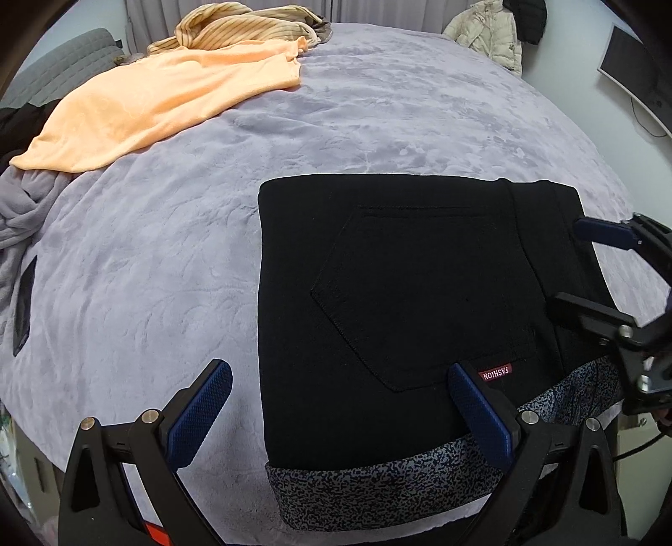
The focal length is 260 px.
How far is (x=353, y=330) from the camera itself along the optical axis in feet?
0.365

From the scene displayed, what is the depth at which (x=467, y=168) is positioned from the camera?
24.7 centimetres

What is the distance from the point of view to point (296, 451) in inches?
3.53

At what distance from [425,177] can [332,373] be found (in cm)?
13.3

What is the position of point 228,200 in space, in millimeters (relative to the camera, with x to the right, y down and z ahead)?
(-100, -78, 215)

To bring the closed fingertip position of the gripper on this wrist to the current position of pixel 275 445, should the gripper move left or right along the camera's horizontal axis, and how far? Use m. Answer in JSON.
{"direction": "left", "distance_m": 0.026}

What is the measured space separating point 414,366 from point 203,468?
0.139m

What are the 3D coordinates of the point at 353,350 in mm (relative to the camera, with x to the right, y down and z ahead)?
(7, 28, 108)

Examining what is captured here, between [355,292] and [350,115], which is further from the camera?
[350,115]

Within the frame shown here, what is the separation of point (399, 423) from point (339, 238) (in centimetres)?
9.4

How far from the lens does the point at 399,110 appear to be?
304mm

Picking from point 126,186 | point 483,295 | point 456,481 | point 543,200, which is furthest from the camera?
point 126,186

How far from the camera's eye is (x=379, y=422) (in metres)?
0.094

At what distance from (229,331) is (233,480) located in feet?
0.318

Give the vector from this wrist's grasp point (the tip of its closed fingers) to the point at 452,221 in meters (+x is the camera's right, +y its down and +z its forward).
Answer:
(0.066, -0.072, 0.006)

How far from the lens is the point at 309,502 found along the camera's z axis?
0.079 m

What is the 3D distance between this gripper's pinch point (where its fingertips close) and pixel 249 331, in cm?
6.3

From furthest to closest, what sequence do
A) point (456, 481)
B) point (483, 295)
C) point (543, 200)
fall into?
1. point (543, 200)
2. point (483, 295)
3. point (456, 481)

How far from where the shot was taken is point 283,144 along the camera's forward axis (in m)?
0.258

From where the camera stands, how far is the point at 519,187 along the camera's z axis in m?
0.147

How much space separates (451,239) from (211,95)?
1.418 ft

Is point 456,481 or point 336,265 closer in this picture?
point 456,481

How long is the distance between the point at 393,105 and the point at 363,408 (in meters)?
0.388

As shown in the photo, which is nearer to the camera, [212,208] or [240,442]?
[240,442]

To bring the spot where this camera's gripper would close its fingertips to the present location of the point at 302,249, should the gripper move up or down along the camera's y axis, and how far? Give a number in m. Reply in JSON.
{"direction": "up", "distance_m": 0.054}

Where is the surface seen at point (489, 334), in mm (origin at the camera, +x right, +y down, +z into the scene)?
(73, 23, 108)

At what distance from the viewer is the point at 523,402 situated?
0.303 feet
